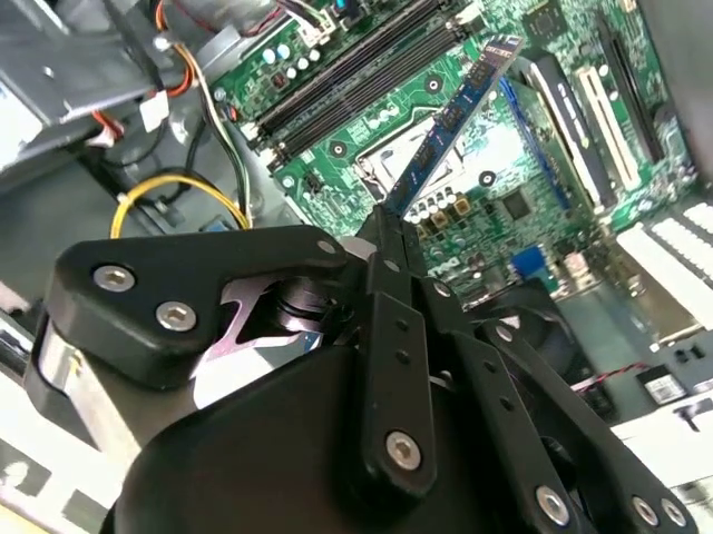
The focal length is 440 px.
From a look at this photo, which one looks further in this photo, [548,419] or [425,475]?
[548,419]

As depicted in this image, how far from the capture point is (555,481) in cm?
7.2

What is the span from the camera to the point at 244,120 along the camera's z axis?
29.8 cm

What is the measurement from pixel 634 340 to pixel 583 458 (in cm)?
18.8

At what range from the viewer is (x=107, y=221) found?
0.307 metres

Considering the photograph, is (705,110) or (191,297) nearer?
(191,297)

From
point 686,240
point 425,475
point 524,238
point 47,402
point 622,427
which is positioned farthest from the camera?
point 524,238

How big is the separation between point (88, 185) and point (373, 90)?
20.9 centimetres

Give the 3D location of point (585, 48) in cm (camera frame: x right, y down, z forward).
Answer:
(13.9, -13.0, 26.3)

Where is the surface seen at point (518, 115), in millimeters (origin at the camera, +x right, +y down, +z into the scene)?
(106, -96, 283)

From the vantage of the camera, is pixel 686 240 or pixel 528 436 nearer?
pixel 528 436

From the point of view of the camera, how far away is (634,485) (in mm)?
85

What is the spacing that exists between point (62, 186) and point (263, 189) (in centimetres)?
13.1

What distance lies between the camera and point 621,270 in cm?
26.8

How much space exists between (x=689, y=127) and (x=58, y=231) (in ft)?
1.310

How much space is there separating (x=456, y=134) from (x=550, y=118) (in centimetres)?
7.5

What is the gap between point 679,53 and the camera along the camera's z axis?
0.814 ft

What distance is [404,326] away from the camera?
0.095m

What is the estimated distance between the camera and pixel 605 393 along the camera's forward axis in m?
0.221

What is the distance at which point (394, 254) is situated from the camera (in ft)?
0.451

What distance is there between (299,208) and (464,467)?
279 millimetres

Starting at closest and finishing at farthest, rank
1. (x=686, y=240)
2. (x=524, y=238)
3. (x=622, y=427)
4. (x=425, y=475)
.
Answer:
1. (x=425, y=475)
2. (x=622, y=427)
3. (x=686, y=240)
4. (x=524, y=238)

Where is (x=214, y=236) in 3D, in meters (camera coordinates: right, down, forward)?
(-0.031, -0.006, 0.099)
